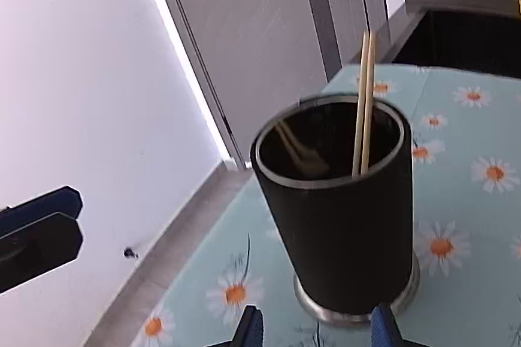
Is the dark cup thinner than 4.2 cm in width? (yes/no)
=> No
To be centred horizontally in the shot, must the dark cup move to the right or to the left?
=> Left
